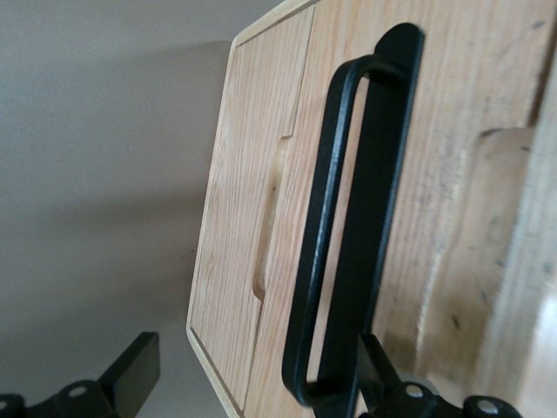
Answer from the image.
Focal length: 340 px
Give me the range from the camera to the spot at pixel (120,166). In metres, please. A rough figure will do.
Its depth is about 0.34 m.
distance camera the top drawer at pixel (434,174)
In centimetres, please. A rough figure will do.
Depth: 16 cm.
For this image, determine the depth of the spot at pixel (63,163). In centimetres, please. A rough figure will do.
Maybe 32 cm.
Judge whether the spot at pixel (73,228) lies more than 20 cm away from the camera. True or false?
true
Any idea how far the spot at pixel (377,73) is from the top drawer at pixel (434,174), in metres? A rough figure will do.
Looks like 0.06 m.
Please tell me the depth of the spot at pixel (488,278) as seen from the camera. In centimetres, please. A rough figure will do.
It's about 14 cm away.
